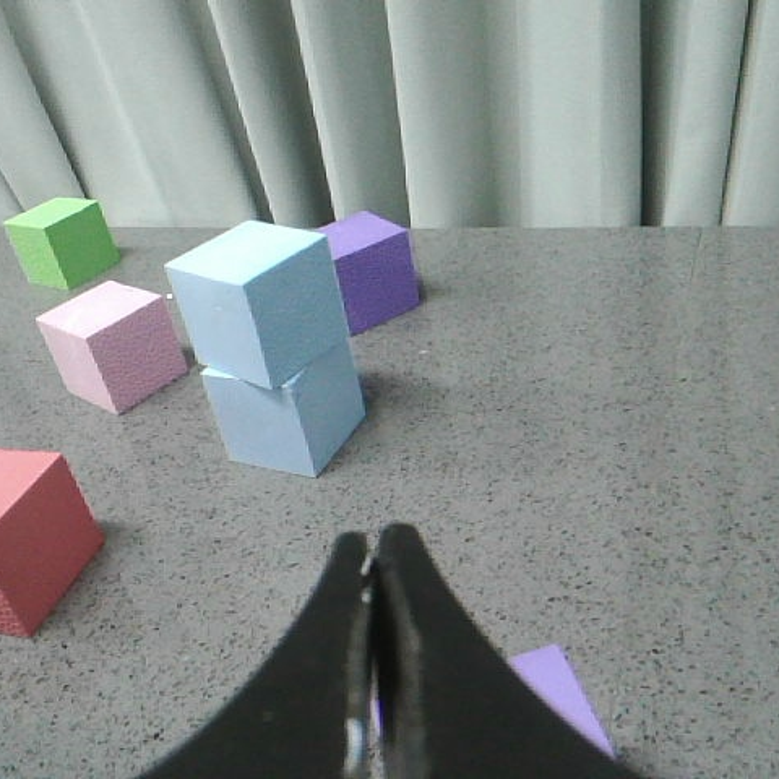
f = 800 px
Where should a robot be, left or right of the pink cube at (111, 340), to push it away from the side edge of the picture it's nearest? Left.
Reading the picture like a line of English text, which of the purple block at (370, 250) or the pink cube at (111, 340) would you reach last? The purple block.
